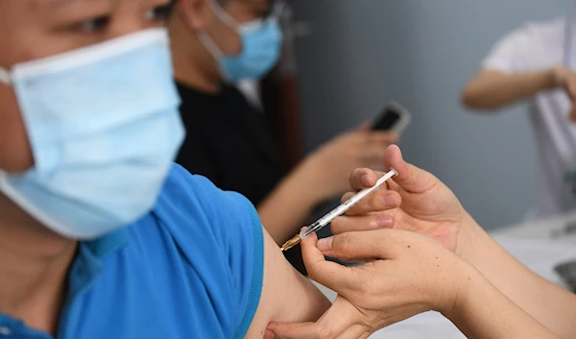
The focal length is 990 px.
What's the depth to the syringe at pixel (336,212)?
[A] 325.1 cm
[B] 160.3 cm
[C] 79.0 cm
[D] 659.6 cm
C
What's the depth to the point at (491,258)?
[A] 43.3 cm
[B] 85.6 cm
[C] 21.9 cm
B
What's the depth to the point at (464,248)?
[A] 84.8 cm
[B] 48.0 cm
A
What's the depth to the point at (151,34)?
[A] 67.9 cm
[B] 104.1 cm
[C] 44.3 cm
A
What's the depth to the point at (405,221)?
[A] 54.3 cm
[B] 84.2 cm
B
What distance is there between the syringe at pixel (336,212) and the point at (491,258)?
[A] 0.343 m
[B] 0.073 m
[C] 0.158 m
C
